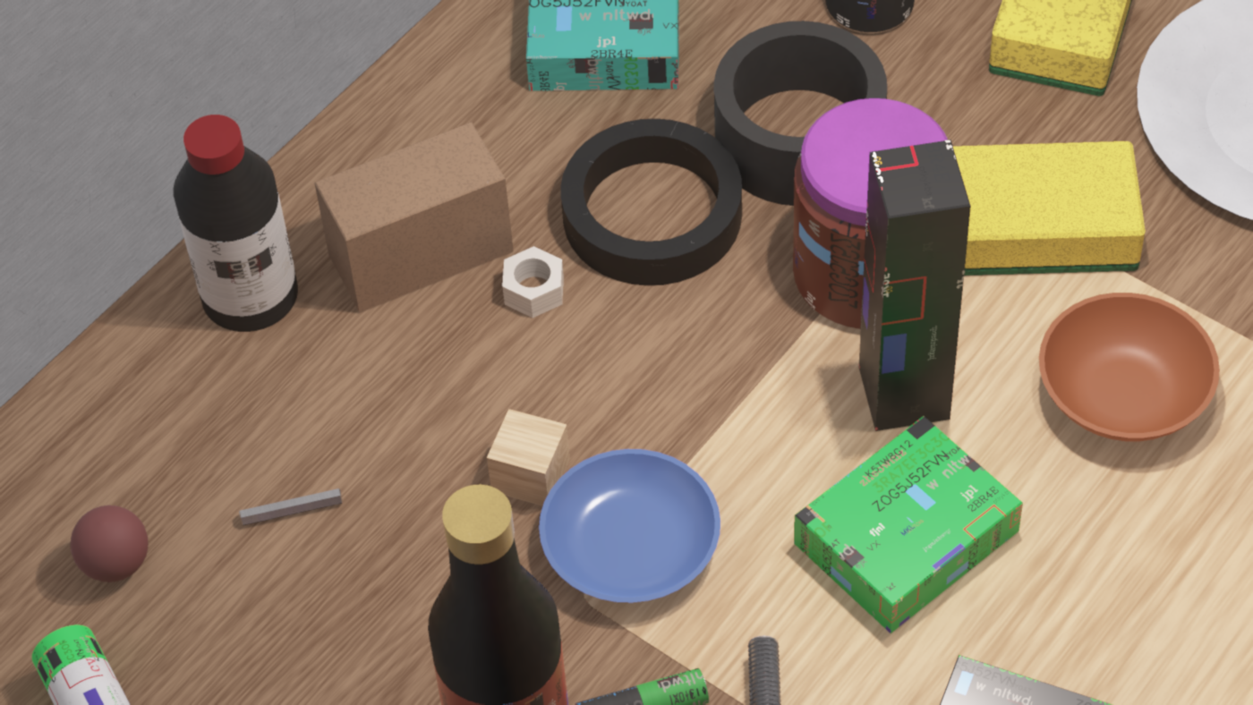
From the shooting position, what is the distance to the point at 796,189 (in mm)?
1514

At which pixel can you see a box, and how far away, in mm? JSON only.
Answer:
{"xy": [907, 523], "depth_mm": 1455}

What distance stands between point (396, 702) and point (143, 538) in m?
0.159

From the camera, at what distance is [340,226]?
153.6 cm

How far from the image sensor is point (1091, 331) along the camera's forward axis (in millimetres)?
1541

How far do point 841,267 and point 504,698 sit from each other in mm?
343

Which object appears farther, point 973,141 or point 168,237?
point 168,237

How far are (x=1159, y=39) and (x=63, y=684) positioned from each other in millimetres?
726

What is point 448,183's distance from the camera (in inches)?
61.05

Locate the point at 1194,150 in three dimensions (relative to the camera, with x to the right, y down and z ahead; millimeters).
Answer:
(322, -114, 1616)

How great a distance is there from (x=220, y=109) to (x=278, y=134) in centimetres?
7.1

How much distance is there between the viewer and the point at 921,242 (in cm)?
139.5

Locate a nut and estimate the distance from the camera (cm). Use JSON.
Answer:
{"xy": [528, 268], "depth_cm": 158.8}

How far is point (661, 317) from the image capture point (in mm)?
1575

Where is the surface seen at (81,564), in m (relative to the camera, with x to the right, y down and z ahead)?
(-0.280, 0.109, 1.465)

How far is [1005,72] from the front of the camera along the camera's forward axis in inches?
65.51

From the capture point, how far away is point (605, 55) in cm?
164.9

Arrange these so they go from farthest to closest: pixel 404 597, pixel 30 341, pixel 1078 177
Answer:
1. pixel 30 341
2. pixel 1078 177
3. pixel 404 597
